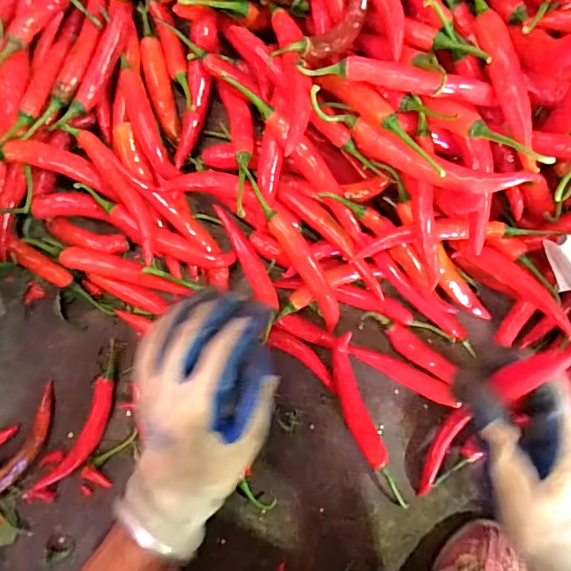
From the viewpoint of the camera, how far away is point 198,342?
28.1cm

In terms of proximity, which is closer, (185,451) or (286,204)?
(185,451)

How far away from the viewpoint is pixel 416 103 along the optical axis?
32.6 cm

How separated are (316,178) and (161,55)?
0.176m

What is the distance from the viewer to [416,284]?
0.403 meters

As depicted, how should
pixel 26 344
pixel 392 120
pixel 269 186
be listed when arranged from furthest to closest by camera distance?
1. pixel 26 344
2. pixel 269 186
3. pixel 392 120

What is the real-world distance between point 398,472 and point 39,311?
367mm

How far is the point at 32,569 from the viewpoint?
0.431 m

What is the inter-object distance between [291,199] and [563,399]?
0.242m

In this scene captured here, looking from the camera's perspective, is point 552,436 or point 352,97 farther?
point 352,97

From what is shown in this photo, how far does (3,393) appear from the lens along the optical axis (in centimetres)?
42.5

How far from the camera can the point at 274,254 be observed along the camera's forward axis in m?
0.410

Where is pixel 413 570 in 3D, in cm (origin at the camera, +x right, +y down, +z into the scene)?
(12.4, 27.7, 44.6)

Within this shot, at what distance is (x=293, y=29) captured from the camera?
0.353 meters

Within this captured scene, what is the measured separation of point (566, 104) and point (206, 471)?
33.3 centimetres

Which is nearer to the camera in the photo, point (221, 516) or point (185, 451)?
point (185, 451)

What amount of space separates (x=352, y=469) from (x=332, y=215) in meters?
0.242

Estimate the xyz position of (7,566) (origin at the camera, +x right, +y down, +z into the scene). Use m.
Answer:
(-0.261, 0.264, 0.432)

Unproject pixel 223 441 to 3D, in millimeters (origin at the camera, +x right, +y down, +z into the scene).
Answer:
(-37, 93, 274)

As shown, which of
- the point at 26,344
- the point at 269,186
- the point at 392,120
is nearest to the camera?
the point at 392,120

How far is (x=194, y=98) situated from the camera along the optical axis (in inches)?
15.54

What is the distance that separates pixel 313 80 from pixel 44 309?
0.308m

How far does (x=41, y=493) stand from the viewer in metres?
0.422
